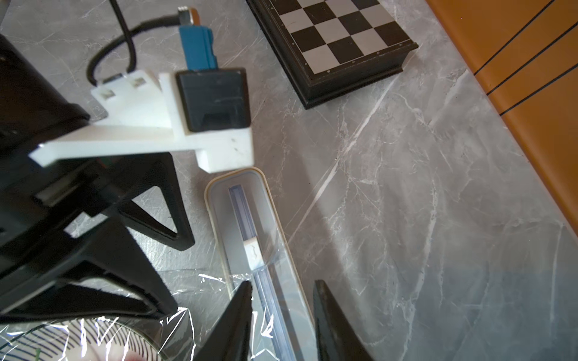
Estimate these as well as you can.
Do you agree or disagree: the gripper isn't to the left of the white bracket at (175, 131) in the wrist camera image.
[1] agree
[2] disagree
1

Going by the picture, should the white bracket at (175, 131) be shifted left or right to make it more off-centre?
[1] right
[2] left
2

